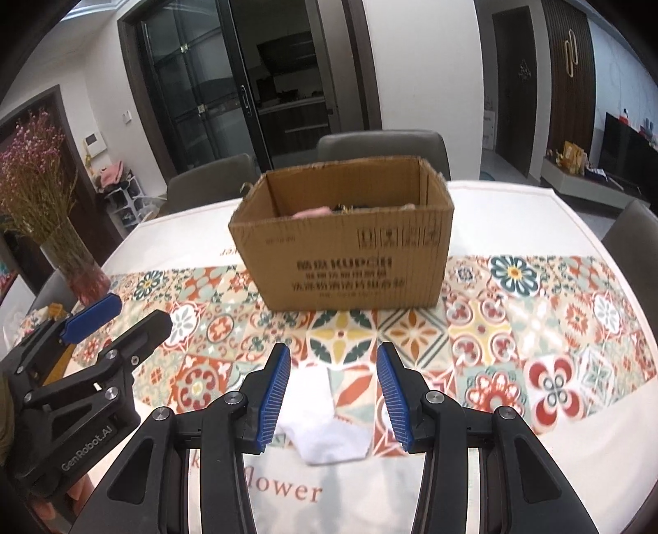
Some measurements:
What is the depth value of the spot at (354,249), in millimeters? Return JSON.
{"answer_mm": 254}
Work out how far the spot at (406,224) is from the camera's viewpoint. Report lengths in millimeters. Return JSON.
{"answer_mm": 224}
Which of the spot at (213,106) or the spot at (376,414) is the shorter distance from the camera? Return JSON.
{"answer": "spot at (376,414)"}
How far from the camera would you say the spot at (145,128) is, in millimeters? Return JSON.
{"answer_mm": 1166}
What is the distance between the camera and the spot at (330,219), in millimeters? Return JSON.
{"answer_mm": 229}
